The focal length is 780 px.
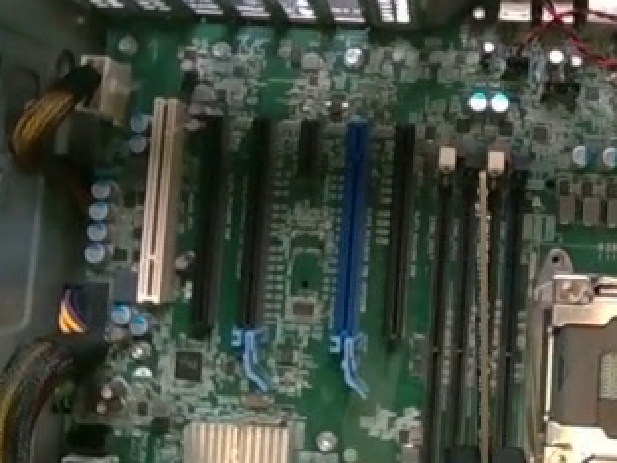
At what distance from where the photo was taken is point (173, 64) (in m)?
0.35

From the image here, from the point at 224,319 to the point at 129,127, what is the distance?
9.4cm

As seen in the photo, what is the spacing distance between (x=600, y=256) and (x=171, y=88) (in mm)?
201

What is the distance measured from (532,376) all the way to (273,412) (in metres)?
0.11

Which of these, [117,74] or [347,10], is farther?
[117,74]

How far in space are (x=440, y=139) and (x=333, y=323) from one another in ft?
0.30

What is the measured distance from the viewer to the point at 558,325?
1.048ft

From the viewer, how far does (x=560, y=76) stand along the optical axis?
0.32 meters

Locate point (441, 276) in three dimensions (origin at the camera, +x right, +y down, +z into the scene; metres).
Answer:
(0.057, 0.019, 0.330)

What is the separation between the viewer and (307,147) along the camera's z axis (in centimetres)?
34.0

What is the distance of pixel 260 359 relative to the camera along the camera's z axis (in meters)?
0.34

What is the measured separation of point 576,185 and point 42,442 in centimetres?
24.9

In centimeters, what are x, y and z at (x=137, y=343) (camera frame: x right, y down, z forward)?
(-7.2, 4.7, 35.3)

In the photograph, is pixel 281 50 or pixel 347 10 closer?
pixel 347 10

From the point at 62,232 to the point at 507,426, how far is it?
0.670 feet

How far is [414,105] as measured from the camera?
0.34 metres

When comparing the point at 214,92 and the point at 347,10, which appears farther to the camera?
the point at 214,92

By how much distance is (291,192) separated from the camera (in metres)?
0.34

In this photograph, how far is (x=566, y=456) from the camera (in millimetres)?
319

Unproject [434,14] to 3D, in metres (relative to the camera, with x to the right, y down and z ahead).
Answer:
(0.053, -0.092, 0.324)

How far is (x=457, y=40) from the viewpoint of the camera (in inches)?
13.11
